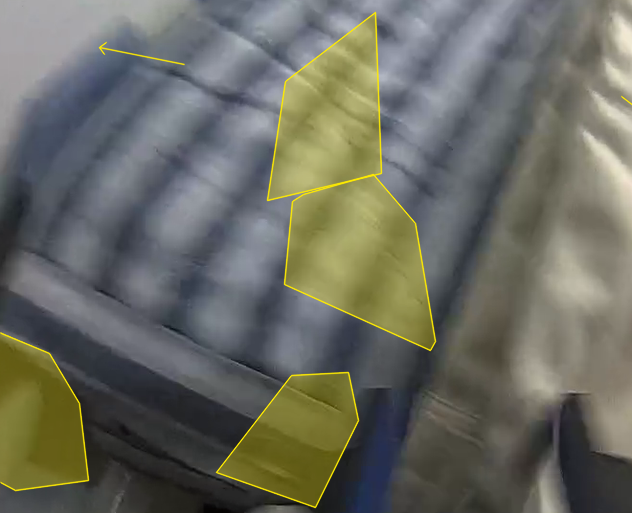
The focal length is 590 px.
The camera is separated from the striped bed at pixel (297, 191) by 17.4 centimeters.
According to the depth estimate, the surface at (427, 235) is 17.0 centimeters from the camera.
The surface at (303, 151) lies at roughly 18.0 centimeters from the camera.
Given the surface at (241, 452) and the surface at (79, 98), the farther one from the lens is the surface at (79, 98).
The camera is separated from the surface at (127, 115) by 18.1 centimeters.
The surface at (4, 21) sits 15.0 centimeters from the camera.
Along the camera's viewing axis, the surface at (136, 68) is 19.0 centimeters out.
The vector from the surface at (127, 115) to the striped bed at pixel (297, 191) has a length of 6.2 centimeters.
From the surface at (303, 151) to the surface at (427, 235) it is 4.6 centimeters.
